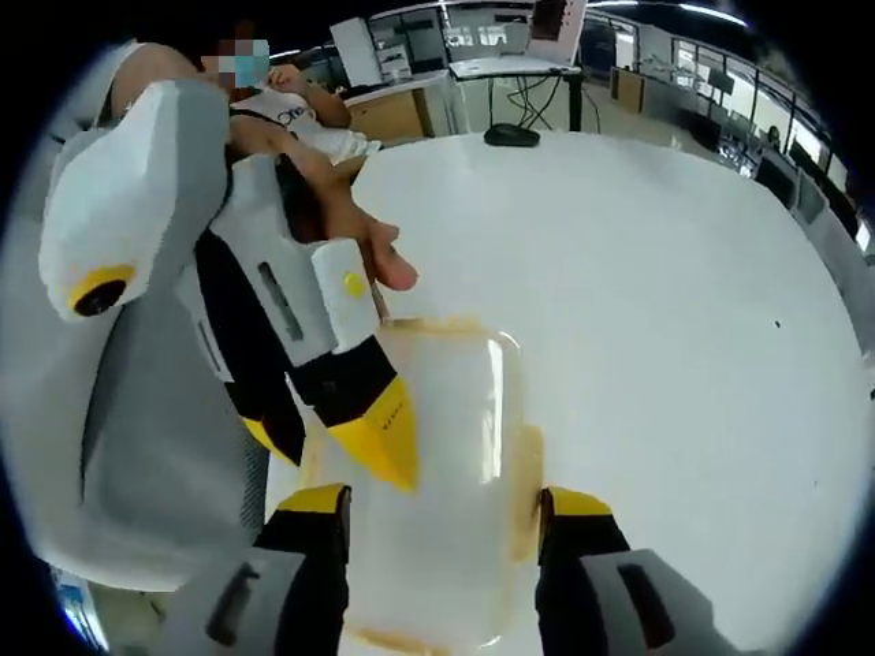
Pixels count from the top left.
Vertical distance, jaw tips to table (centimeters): 6.6
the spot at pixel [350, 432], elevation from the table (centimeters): 11.7
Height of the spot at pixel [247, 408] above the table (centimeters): 10.6
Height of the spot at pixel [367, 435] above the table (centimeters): 11.5
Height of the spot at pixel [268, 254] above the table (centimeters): 16.7
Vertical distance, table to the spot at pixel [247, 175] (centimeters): 18.9
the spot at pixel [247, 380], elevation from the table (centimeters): 11.5
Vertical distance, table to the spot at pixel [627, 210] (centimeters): 0.0
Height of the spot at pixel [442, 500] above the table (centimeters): 0.0
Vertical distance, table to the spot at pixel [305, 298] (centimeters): 15.4
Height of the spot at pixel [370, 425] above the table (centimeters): 11.8
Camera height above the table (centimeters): 20.5
